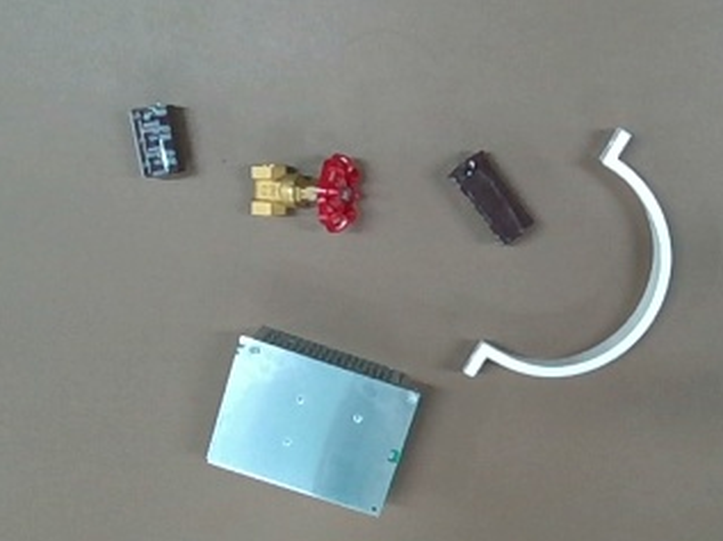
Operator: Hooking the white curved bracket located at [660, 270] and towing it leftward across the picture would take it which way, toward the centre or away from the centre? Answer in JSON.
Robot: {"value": "toward the centre"}
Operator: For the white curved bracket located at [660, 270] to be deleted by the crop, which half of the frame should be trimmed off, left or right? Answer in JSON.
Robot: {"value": "right"}
